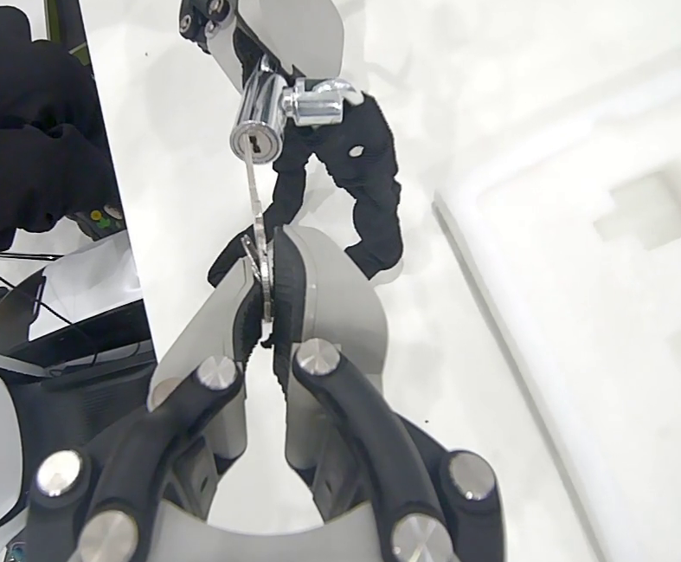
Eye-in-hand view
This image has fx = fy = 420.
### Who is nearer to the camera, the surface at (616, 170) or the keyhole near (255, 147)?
keyhole near (255, 147)

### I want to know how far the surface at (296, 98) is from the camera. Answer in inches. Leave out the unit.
6.1

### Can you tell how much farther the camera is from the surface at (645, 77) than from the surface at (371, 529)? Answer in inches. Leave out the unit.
8.7

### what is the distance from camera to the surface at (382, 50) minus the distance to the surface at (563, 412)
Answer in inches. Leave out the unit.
3.0

